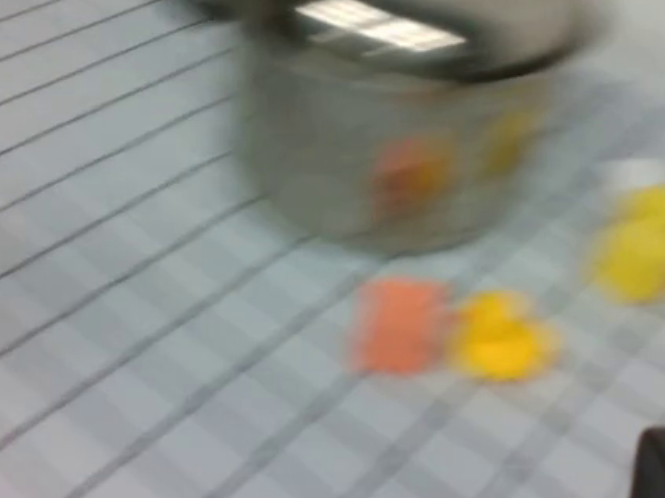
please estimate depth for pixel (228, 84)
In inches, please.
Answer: ~27.5 inches
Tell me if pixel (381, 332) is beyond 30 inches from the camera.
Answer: no
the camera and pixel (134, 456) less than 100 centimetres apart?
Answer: yes
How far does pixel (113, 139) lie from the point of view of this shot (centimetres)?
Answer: ~63.8 centimetres
